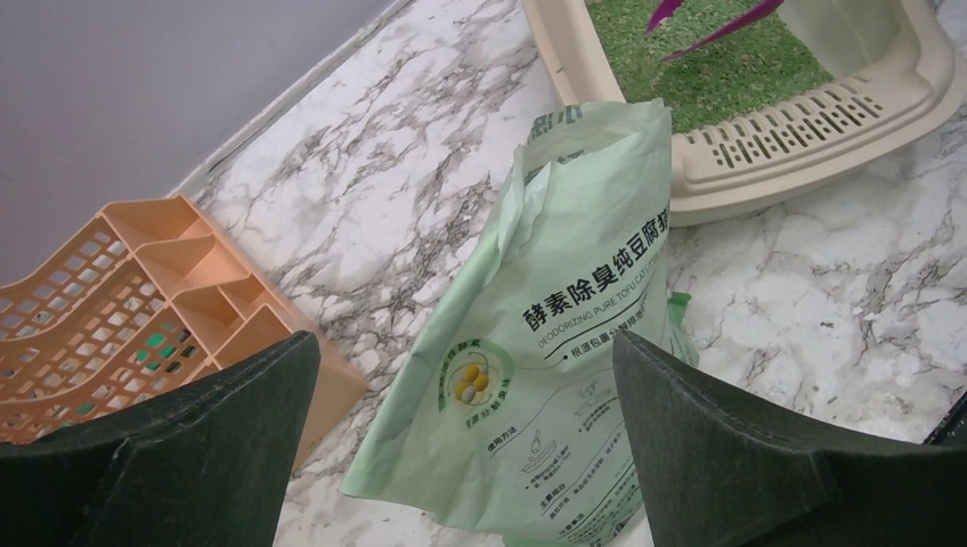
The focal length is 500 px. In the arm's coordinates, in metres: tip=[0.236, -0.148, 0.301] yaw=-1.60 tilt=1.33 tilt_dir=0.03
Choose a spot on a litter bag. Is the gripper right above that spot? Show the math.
Litter bag: at (495, 449)
Where the gripper would land: (530, 419)
Offset right in the picture ≈ -0.020 m
Offset up in the picture ≈ -0.015 m
Picture right, in the arm's axes = (cos(yaw), sin(yaw)) = (cos(-1.60), sin(-1.60)) = (-0.029, -1.000)
Picture up, in the arm's axes = (-sin(yaw), cos(yaw)) = (1.000, -0.029)
Move = offset right × picture right + offset up × picture up = -0.020 × (-0.029, -1.000) + (-0.015) × (1.000, -0.029) = (-0.014, 0.020) m
Goal = tip + move = (0.236, -0.148) + (-0.014, 0.020) = (0.222, -0.128) m
Length of the move = √((-0.014)² + 0.020²) = 0.024 m
Lined up (within 0.02 m)? 0.024 ≥ 0.02, so no
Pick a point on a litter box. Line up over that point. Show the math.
Litter box: at (754, 160)
Where the gripper would land: (530, 419)
Offset right in the picture ≈ 0.167 m
Offset up in the picture ≈ 0.187 m
Picture right, in the arm's axes = (cos(yaw), sin(yaw)) = (cos(-1.60), sin(-1.60)) = (-0.029, -1.000)
Picture up, in the arm's axes = (-sin(yaw), cos(yaw)) = (1.000, -0.029)
Move = offset right × picture right + offset up × picture up = 0.167 × (-0.029, -1.000) + 0.187 × (1.000, -0.029) = (0.182, -0.172) m
Goal = tip + move = (0.236, -0.148) + (0.182, -0.172) = (0.418, -0.320) m
Length of the move = √(0.182² + (-0.172)²) = 0.250 m
Already lined up (within 0.02 m)? 0.250 ≥ 0.02, so no
